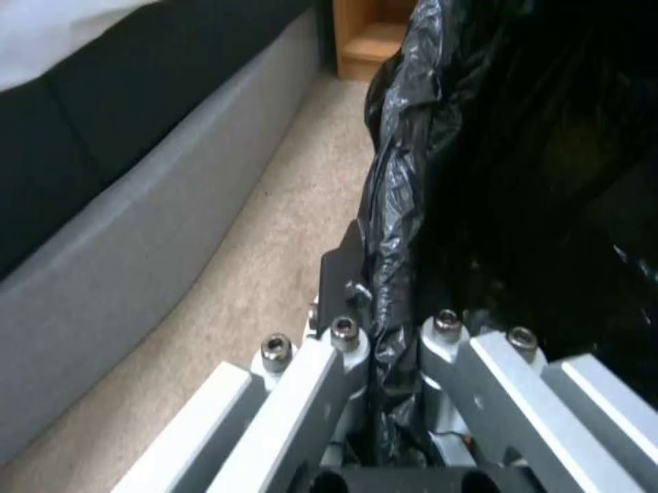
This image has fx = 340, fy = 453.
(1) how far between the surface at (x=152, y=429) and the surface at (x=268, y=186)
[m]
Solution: 0.416 m
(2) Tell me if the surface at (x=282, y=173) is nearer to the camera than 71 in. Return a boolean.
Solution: true
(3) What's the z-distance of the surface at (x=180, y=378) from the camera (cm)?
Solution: 48.6 cm
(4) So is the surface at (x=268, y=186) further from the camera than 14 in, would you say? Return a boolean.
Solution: true
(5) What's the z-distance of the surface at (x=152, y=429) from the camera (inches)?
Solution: 17.6 in
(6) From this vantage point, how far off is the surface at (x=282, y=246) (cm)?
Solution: 62.1 cm
